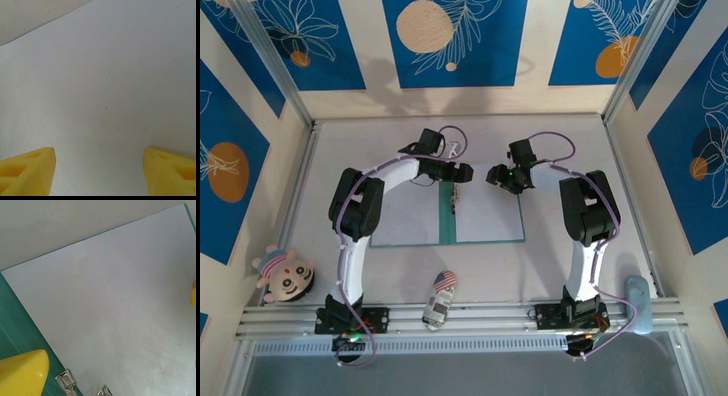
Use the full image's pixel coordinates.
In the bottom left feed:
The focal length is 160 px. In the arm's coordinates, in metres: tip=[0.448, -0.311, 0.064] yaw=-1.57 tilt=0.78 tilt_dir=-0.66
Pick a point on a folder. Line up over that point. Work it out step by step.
Folder: at (5, 322)
Spot straight below the gripper: (96, 348)
Gap right in the picture ≈ -0.061 m
Gap up in the picture ≈ 0.021 m
Picture right, in the arm's axes = (cos(yaw), sin(yaw)) = (cos(-1.57), sin(-1.57)) = (0.001, -1.000)
Picture up, in the arm's axes = (-sin(yaw), cos(yaw)) = (1.000, 0.001)
Move = gap right * picture right + gap up * picture up = -0.061 * (0.001, -1.000) + 0.021 * (1.000, 0.001) = (0.021, 0.061) m
Goal = tip + move = (0.448, -0.311) + (0.021, 0.061) = (0.469, -0.250) m
Distance to move = sqrt(0.021^2 + 0.061^2) = 0.065 m
Lined up before moving (within 0.02 m)? 0.065 >= 0.02, so no
